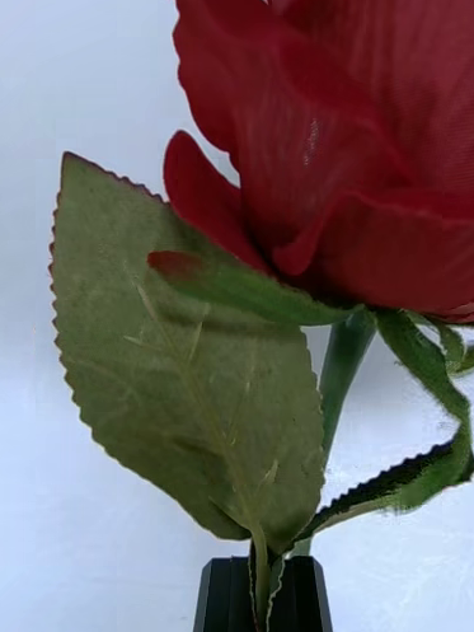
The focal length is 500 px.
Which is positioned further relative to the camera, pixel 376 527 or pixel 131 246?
pixel 376 527

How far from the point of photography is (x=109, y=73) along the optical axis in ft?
0.458

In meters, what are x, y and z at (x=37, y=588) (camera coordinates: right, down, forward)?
(-0.070, 0.096, 0.175)

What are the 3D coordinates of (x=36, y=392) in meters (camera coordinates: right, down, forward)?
(-0.064, 0.024, 0.161)

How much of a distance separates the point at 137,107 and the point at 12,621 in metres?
0.181

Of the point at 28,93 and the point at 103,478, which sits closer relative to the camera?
the point at 28,93

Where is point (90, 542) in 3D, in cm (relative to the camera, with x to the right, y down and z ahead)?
(-5.0, 7.7, 16.9)

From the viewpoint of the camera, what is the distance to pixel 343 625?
16.4 cm

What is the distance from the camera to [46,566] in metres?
0.173

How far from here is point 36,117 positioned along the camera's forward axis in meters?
0.144

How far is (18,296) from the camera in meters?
0.155

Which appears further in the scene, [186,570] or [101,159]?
[186,570]

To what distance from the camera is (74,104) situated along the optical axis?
142 millimetres

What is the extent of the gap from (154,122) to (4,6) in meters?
0.052

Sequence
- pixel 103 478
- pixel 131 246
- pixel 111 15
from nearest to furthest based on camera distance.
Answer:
pixel 131 246, pixel 111 15, pixel 103 478

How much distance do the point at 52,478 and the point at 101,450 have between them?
0.067 ft

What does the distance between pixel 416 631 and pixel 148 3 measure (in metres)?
0.208

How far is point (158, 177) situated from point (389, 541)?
13.3 cm

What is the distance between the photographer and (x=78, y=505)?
167 mm

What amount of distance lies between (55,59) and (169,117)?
36 mm

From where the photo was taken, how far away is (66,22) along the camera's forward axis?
0.454 feet

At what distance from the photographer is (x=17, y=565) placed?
6.86 inches

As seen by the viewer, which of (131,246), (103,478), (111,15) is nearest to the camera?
(131,246)
